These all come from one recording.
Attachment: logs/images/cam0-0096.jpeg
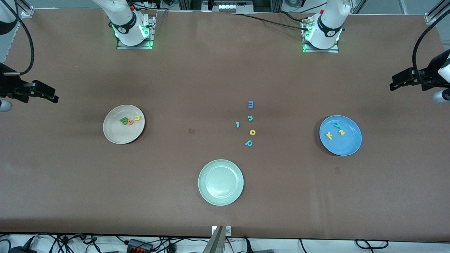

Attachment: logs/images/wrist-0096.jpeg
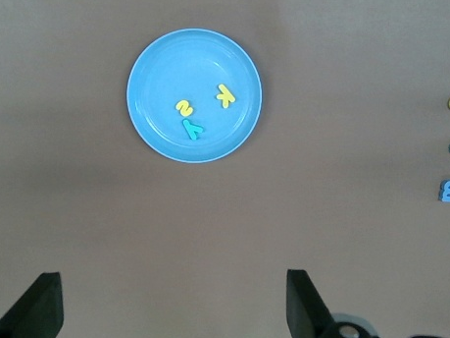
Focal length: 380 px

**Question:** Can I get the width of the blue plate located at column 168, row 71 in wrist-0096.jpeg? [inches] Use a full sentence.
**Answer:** To fit around the blue plate located at column 168, row 71 in wrist-0096.jpeg, the fingers should spread 7.9 in.

